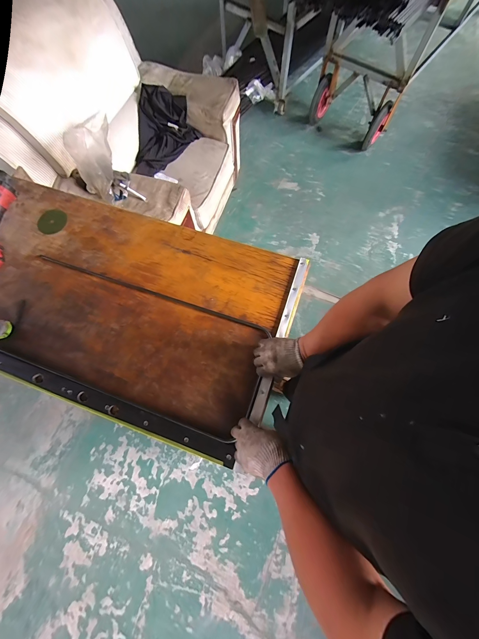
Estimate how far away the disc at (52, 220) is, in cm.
85.6
